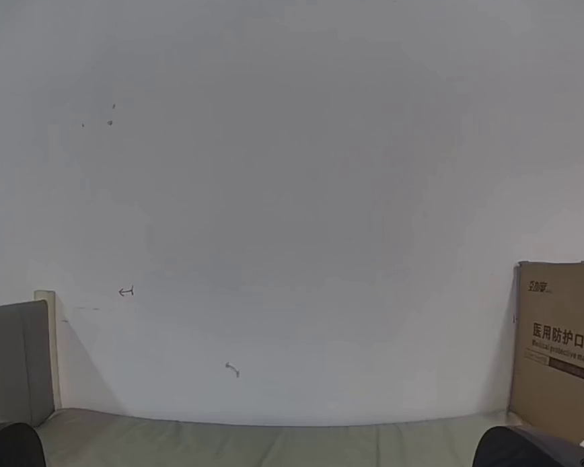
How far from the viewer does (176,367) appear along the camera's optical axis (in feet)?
3.545

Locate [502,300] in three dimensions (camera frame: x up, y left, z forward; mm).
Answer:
(-215, -697, 1135)

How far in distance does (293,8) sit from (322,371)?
120.1 cm

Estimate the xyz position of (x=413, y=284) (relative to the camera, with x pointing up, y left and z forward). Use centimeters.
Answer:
(-15.3, -37.3, 112.9)

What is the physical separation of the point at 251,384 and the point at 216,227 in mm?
485

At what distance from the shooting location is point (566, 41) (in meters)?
1.212

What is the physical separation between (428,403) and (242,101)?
1124 mm

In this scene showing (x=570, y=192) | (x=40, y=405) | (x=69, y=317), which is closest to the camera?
(x=40, y=405)

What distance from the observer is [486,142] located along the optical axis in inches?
46.03

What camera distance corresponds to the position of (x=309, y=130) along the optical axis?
1154 mm

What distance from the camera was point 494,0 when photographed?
1.216 m

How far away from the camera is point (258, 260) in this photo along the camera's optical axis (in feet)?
3.672

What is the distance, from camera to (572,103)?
1.191 meters

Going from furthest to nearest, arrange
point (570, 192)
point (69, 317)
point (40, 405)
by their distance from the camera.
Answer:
point (570, 192)
point (69, 317)
point (40, 405)

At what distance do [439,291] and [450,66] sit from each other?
76.4 cm

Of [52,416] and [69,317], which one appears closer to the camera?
[52,416]

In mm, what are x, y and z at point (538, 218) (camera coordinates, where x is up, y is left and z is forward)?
(57, -857, 1158)

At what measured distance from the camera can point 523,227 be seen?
115.4 centimetres

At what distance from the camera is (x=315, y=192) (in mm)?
1140

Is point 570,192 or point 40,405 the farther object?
point 570,192

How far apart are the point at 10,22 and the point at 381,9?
1.480 metres

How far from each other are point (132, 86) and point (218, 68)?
294 millimetres

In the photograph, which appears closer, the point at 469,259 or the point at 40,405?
the point at 40,405
